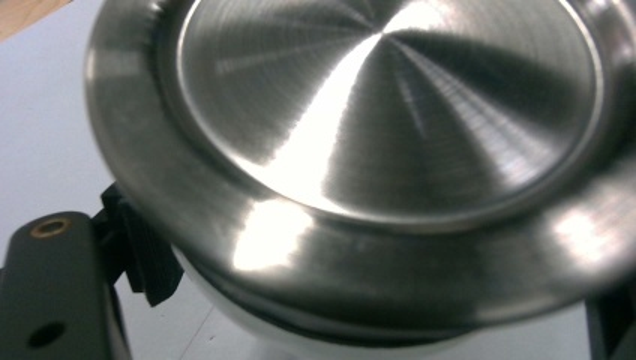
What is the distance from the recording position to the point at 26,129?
0.785 feet

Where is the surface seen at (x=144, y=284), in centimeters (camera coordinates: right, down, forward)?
(-4.5, 2.7, 8.4)

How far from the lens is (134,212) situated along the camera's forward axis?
3.06 inches

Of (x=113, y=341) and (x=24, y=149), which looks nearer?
(x=113, y=341)

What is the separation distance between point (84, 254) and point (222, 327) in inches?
4.89

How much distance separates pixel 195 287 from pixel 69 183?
118mm

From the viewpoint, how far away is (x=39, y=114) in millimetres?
247

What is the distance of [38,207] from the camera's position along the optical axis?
20.6 cm

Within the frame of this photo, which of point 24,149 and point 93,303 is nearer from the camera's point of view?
point 93,303

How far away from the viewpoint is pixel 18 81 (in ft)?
0.870

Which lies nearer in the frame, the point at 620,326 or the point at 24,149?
the point at 620,326

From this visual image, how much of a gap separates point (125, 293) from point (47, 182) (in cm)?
10.3

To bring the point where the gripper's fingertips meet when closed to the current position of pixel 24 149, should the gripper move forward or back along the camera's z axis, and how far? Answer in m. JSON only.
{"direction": "forward", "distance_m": 0.122}

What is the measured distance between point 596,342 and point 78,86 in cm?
34.0

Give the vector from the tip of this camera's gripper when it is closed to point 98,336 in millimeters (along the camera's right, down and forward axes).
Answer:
(-38, 29, -58)

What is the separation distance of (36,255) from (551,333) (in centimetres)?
22.3

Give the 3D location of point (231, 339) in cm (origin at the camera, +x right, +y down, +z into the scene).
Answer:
(-4.5, 8.3, 16.8)

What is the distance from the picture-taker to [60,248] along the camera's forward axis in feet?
0.216

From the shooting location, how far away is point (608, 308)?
0.062 meters

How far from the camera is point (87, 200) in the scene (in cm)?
21.0

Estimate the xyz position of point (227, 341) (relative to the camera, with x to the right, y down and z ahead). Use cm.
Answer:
(-4.7, 8.4, 16.8)

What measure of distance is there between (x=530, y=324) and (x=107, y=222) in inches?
8.07

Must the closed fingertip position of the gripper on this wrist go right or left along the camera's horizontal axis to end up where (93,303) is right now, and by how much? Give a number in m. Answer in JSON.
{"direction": "left", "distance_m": 0.043}

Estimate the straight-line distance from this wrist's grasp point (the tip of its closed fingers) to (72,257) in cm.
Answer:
7.2

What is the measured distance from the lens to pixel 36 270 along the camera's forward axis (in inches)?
2.38
